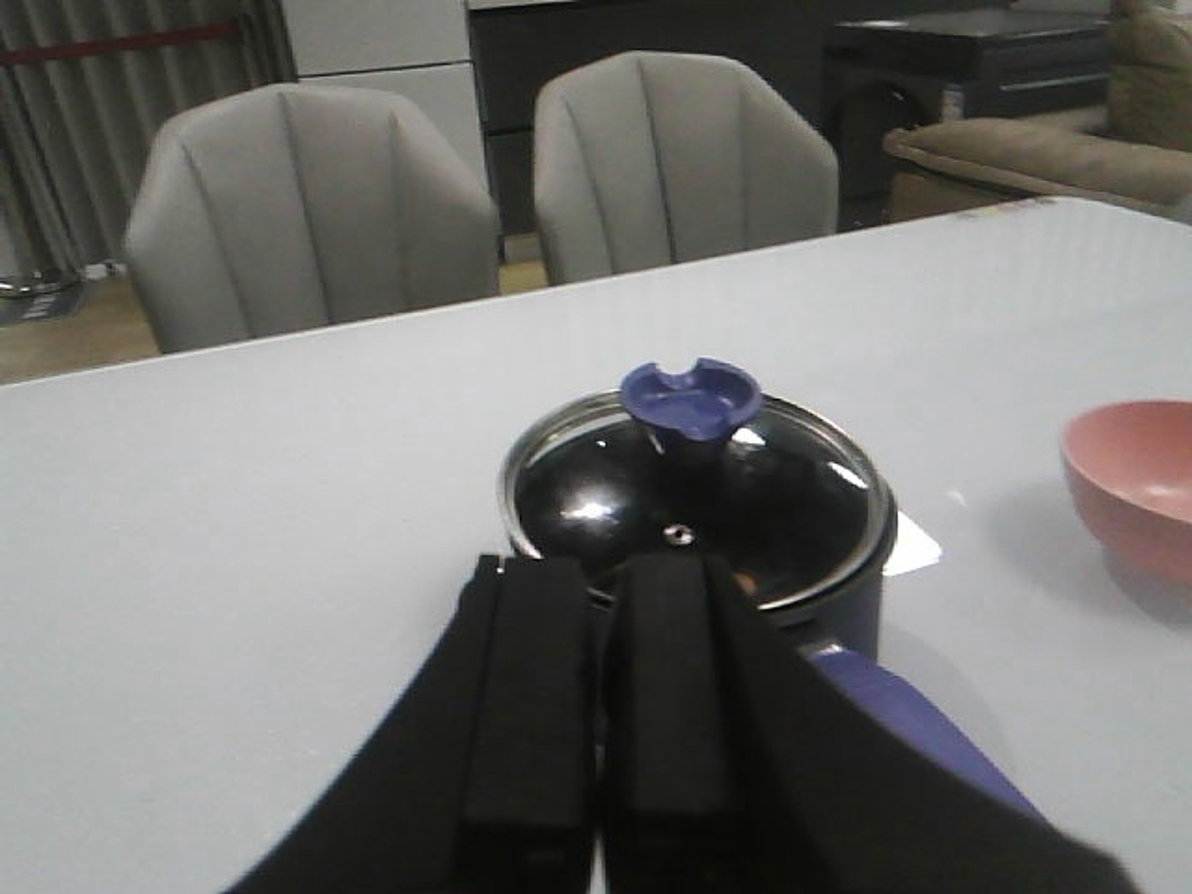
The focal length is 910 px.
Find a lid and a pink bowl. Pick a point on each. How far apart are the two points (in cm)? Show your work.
Lid: pixel (690, 460), depth ≈ 37.8 cm
Pink bowl: pixel (1127, 451), depth ≈ 51.1 cm
Difference in the image plane ≈ 25.6 cm
Depth difference = 51.1 − 37.8 = 13.3 cm
Distance = √(difference in the image plane² + depth difference²) = √(25.6² + 13.3²) = 28.8 cm
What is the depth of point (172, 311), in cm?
118.0
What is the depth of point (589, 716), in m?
0.088
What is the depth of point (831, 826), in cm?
6.7
